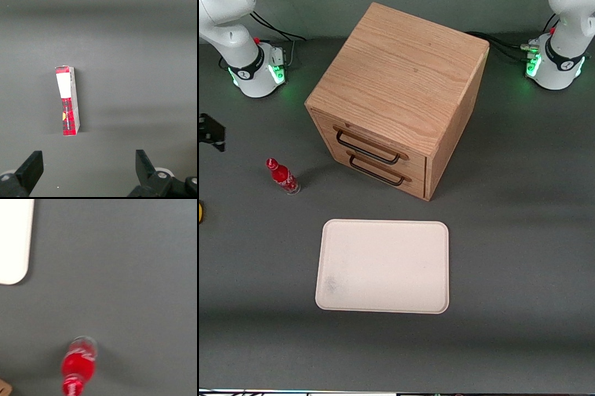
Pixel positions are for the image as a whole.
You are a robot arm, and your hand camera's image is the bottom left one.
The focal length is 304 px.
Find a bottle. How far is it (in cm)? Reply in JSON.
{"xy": [76, 368], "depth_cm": 44.9}
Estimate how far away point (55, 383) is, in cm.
59.9
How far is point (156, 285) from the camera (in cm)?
56.1
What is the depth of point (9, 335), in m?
0.581
